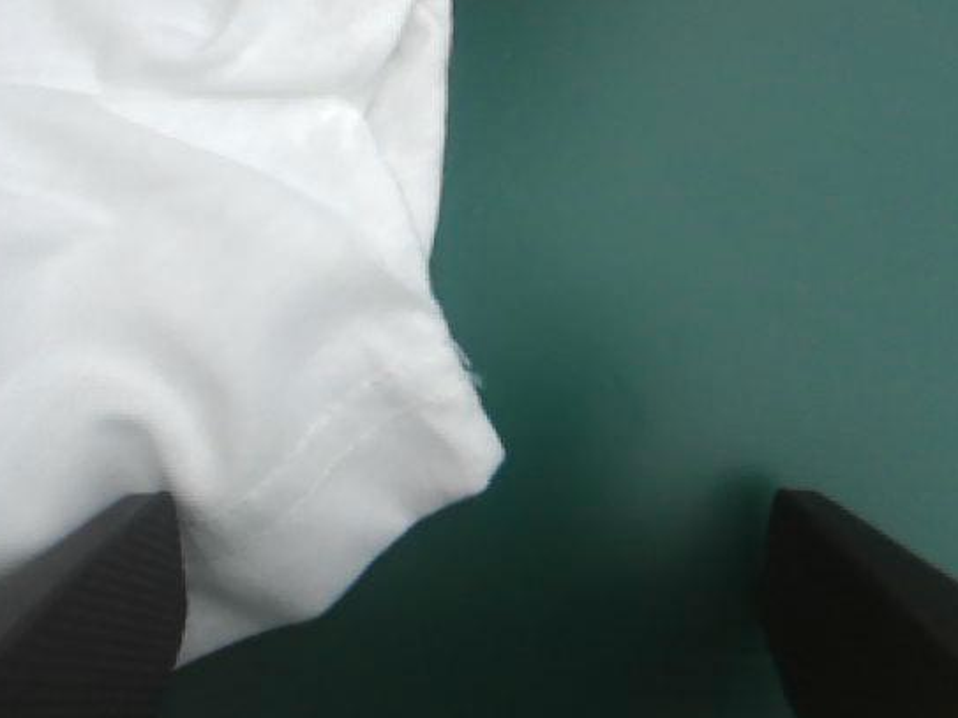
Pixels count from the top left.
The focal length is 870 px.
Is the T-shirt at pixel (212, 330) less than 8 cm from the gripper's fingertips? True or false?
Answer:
true
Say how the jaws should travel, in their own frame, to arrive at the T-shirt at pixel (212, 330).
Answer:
left by 3.6 cm / up by 2.9 cm / forward by 1.1 cm
